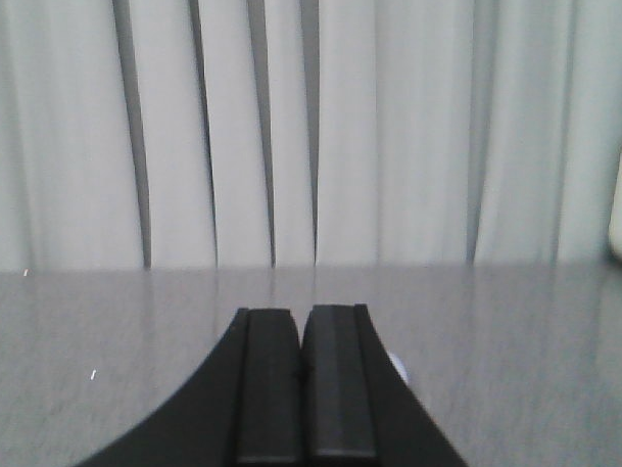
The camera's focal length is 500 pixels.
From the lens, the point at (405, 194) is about 0.75 meters away.
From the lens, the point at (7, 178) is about 0.70 meters away.
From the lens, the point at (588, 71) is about 0.71 meters away.
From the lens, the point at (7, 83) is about 0.67 meters away.
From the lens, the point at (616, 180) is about 0.73 meters away.
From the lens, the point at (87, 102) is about 0.68 meters away.
